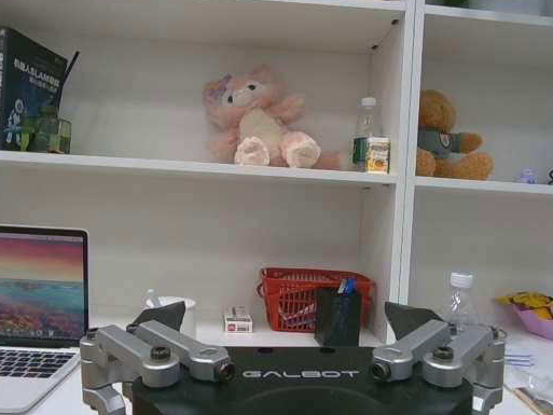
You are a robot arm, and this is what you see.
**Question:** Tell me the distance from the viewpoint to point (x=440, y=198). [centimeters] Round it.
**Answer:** 110 centimeters

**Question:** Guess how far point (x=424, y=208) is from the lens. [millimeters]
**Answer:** 1099 millimeters

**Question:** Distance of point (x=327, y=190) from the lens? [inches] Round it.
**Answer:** 42 inches

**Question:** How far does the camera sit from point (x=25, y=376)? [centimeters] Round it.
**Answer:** 58 centimeters

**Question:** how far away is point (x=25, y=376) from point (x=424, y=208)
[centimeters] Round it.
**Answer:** 93 centimeters

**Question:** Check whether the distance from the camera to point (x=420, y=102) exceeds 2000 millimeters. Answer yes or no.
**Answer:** no

